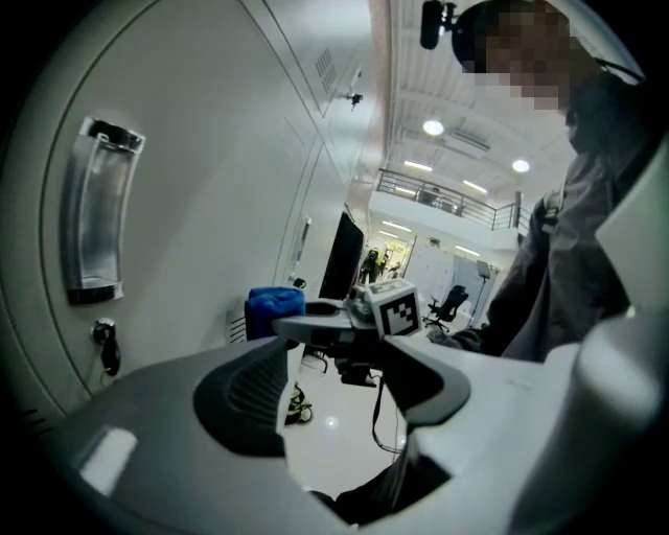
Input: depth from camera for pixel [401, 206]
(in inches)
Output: 149.3 inches.
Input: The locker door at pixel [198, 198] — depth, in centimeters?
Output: 10.1 centimeters.
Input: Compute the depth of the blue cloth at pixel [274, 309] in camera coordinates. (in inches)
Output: 6.7 inches.
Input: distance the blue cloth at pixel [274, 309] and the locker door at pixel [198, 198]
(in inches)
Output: 5.3 inches.
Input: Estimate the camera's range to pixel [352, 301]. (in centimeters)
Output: 23.0 centimeters.
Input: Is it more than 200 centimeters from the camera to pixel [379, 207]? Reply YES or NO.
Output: YES.
